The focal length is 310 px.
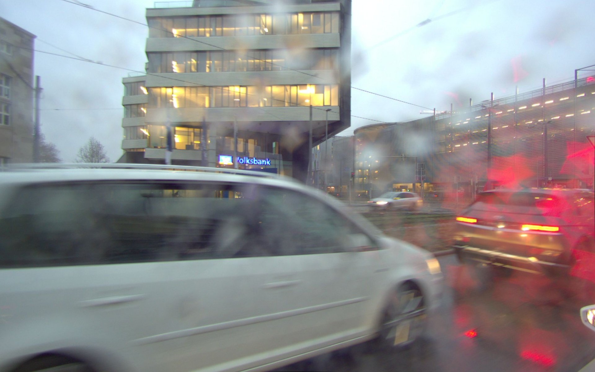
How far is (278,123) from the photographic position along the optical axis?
33914 mm

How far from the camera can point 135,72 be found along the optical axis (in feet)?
6.29

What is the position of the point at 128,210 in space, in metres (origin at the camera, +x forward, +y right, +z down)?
(1.90, -1.06, 0.14)

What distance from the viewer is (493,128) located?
241ft

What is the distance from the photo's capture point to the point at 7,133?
27.6 m

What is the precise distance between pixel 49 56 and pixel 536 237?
6.08m

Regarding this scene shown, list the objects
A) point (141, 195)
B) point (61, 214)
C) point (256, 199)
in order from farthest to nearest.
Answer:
point (256, 199)
point (141, 195)
point (61, 214)

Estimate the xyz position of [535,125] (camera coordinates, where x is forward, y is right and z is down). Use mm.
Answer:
(67088, 51791, -13356)

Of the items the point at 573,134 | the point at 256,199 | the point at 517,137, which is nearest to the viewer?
the point at 256,199

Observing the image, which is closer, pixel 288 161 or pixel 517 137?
pixel 288 161

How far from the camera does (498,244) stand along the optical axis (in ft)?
16.8

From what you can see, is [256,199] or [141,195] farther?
[256,199]

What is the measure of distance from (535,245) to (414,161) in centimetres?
3876

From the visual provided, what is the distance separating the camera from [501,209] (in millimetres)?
5198

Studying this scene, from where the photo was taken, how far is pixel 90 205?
70.5 inches

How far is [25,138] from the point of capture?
94.7 ft

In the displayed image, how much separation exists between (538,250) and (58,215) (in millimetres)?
5911

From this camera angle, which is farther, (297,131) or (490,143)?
(490,143)

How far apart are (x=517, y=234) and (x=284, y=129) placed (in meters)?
33.7

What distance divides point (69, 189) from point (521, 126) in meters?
85.3

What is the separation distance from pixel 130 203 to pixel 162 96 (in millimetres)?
732

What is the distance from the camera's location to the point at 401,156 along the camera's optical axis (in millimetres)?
37758

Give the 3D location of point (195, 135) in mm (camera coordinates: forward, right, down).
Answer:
(34769, -11893, -5797)
